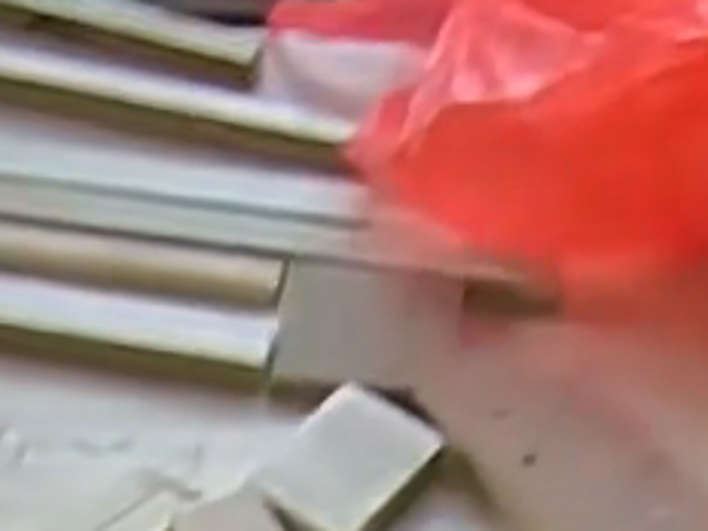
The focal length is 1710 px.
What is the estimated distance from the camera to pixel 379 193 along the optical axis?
0.72 m

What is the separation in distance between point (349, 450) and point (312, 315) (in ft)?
0.25

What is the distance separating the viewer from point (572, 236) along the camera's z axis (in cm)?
71.2

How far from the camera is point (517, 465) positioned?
640 mm

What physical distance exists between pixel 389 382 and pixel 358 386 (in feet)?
0.05

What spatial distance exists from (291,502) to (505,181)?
0.543ft

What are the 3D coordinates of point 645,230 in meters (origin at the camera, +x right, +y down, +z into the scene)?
(0.120, -0.014, 0.710)

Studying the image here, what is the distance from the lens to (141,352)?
2.259 feet

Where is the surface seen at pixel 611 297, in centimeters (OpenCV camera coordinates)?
(10.7, 1.4, 71.8)

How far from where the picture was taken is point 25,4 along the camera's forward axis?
30.91 inches

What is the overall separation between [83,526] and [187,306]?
117mm

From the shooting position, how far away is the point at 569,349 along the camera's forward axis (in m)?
0.68

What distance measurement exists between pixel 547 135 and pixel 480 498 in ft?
0.48

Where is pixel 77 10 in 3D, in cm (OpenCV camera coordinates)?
(-12.7, -11.6, 78.9)

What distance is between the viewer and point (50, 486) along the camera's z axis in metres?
0.64

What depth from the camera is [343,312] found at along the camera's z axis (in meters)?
0.69

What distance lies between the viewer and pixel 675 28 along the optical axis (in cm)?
66.5
